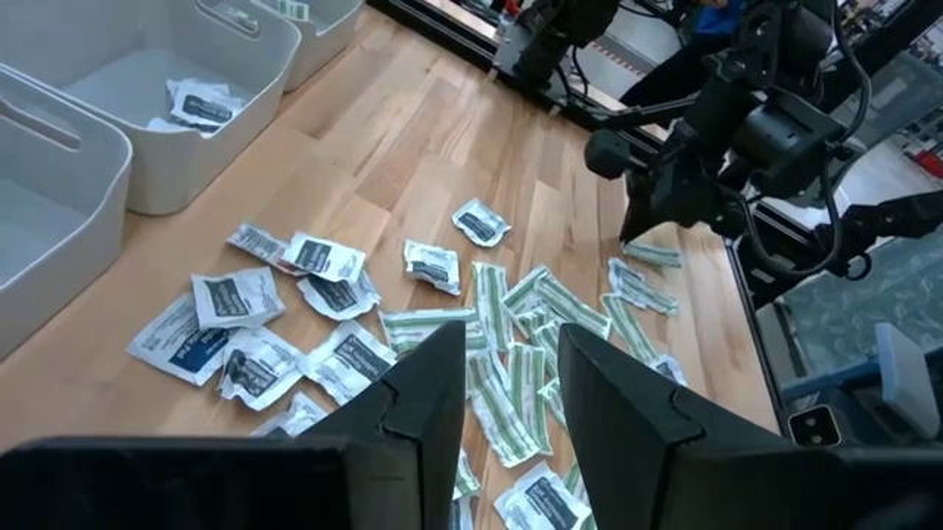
Is it a move to the right to line the TCP up with the strip at (525, 358)?
Yes.
How should the TCP move vertically in its camera image, up or down, to point straight at the strip at (525, 358)?
As shown by the wrist cam, the gripper reaches the strip at (525, 358) in aim by moving down.
How much more must the gripper move forward for its fingers to be level with the strip at (525, 358) (inches)?
Only counting the approach direction, the strip at (525, 358) is forward of the fingertip plane by 9.6 inches.
